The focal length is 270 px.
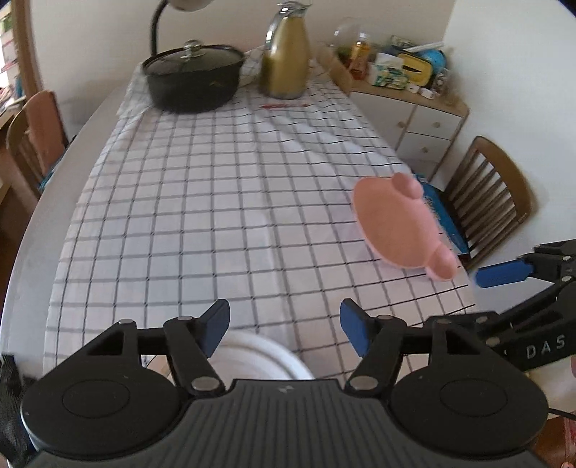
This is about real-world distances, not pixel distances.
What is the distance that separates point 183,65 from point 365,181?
1.628ft

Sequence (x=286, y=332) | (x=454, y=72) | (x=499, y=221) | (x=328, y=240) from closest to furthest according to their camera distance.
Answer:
(x=286, y=332) < (x=328, y=240) < (x=499, y=221) < (x=454, y=72)

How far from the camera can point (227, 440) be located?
41 millimetres

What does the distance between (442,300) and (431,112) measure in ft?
2.85

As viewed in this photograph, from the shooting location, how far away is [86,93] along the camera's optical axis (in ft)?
2.69

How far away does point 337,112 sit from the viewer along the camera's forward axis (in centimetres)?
67.8

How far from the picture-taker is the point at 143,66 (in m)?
0.50

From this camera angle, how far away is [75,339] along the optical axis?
26.0 cm

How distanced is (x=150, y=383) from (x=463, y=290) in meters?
0.49

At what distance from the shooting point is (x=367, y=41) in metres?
0.74

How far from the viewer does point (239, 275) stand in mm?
360

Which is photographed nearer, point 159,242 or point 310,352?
point 310,352

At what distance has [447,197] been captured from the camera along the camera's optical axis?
1063mm

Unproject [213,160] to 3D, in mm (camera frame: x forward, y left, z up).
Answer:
(496, 139, 155)

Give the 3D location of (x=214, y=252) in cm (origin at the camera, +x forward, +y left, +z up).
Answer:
(37.6, 10.1, -1.8)

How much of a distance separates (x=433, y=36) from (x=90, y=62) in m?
1.57

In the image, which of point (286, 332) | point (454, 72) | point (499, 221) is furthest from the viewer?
point (454, 72)

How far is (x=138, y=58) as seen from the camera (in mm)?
790

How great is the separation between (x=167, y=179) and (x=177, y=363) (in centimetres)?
44.9

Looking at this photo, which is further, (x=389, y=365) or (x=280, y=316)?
(x=280, y=316)

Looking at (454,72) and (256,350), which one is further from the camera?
(454,72)

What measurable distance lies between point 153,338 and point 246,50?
114.5 cm

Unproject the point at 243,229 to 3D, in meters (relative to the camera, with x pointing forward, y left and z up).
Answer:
(0.406, 0.063, 0.015)
